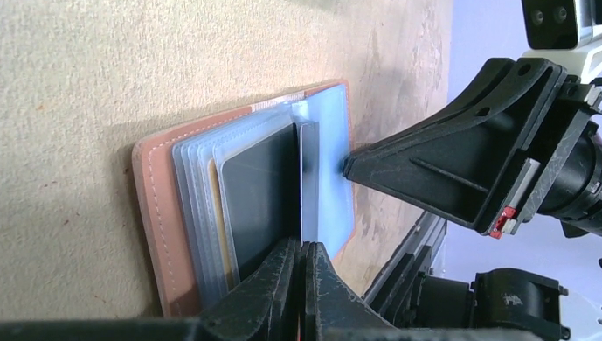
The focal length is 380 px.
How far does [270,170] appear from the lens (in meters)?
0.139

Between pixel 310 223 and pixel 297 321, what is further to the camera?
pixel 310 223

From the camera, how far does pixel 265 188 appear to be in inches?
5.35

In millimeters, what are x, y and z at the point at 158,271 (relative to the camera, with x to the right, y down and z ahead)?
(-40, 28, 107)

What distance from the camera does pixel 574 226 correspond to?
247 mm

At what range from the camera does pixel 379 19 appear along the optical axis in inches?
11.04

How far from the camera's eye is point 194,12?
0.399 feet

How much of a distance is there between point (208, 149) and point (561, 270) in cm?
71.8

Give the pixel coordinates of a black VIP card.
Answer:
[261,200]

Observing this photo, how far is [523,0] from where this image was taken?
23.5 centimetres

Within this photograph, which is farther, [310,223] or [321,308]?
[310,223]

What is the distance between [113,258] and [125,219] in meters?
0.011

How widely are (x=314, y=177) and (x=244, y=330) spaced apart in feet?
0.382

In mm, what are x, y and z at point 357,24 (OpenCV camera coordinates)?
(37, -94, 243)

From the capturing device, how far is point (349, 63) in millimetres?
237

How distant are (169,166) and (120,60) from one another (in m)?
0.030

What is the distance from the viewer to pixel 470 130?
210mm

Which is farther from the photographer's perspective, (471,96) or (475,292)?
(475,292)
